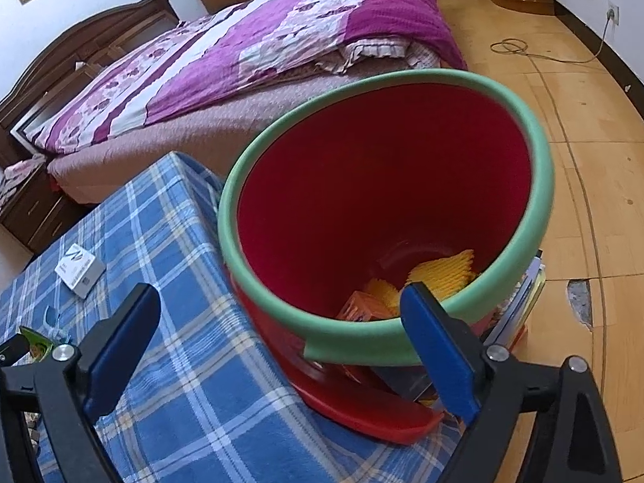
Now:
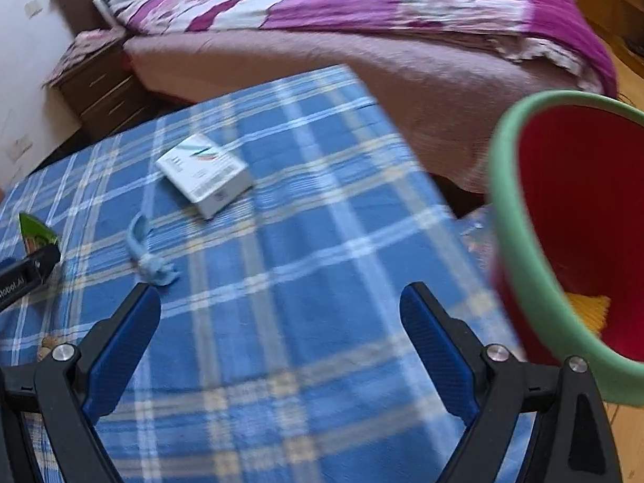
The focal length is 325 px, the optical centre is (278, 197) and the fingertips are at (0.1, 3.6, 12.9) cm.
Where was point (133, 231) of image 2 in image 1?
[46, 320]
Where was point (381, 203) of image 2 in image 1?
[169, 255]
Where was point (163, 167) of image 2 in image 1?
[58, 273]
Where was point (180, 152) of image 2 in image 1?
[65, 259]
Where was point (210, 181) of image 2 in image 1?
[78, 274]
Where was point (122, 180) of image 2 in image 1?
[43, 288]
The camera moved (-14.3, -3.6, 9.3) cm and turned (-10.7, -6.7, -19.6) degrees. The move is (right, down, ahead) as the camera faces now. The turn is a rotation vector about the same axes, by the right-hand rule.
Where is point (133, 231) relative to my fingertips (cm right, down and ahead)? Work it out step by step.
Match in image 1: (46, 320)
Lens distortion: too large to triangulate
Depth by eye ~ 23.6 cm
Right of the camera ~ -11.4 cm
Down from the camera ~ 2.6 cm
From the fingertips = (right, down, depth) - fingertips = (-11.4, 2.6, 23.6) - (0.1, 3.6, 12.9) = (-11.5, -1.0, 10.7) cm
If I closed now, would that point be between the fingertips? no
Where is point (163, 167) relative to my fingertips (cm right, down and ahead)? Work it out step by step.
Match in image 1: (58, 273)
Lens distortion: too large to triangulate
Depth by eye ~ 27.5 cm
Right of the camera ~ -10.3 cm
Down from the camera ~ -2.6 cm
From the fingertips = (right, down, depth) - fingertips = (-10.3, -2.6, 27.5) - (0.1, 3.6, 12.9) = (-10.4, -6.2, 14.6) cm
If I closed now, would that point be between the fingertips? no
